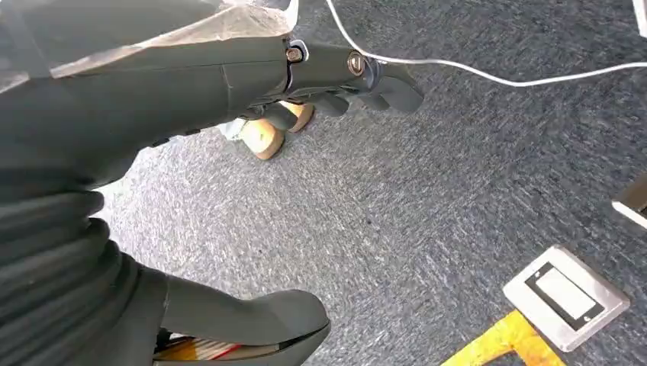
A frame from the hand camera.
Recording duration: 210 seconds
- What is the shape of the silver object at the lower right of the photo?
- The silver object is roughly square with rounded corners.
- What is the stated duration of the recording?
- The stated duration of the recording is 210 seconds.
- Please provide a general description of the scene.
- The view looks down on a grey carpeted floor, with dark robotic parts extending in from the left, one of them partly wrapped in clear plastic. A white cable crosses the upper part of the floor, and a pair of light brown shoes is partly visible behind the robotic hand. At the lower right are a silver object with a black-framed white panel and a yellow object beside it.
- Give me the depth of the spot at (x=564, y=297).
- 48.8 cm.
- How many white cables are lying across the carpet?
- There is one white cable lying across the carpet.
